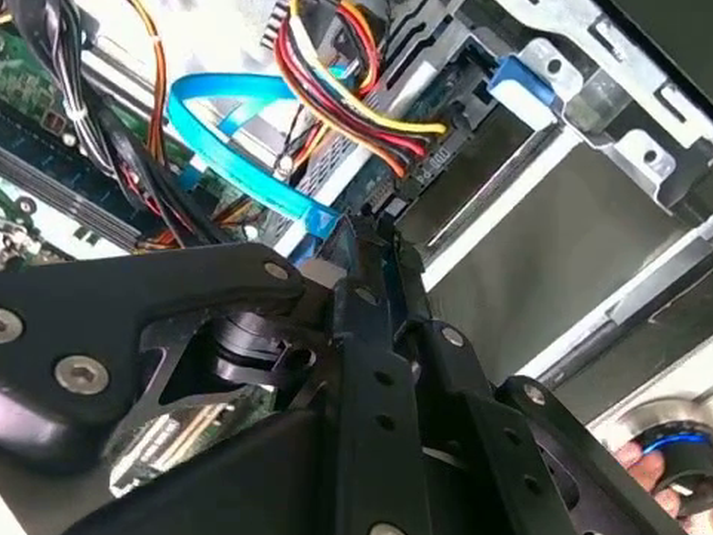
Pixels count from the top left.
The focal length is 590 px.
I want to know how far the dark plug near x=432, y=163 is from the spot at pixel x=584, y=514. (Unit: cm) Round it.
About 9 centimetres, straight-line.

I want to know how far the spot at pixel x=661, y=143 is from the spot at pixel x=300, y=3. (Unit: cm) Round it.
About 10 centimetres, straight-line.

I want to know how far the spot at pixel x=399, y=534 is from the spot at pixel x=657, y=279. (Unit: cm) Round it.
About 13 centimetres, straight-line.

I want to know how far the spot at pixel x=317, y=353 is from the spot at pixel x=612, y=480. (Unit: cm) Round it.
About 6 centimetres, straight-line.

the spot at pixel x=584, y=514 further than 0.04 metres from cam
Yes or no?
yes

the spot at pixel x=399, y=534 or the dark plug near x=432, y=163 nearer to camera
That would be the spot at pixel x=399, y=534.

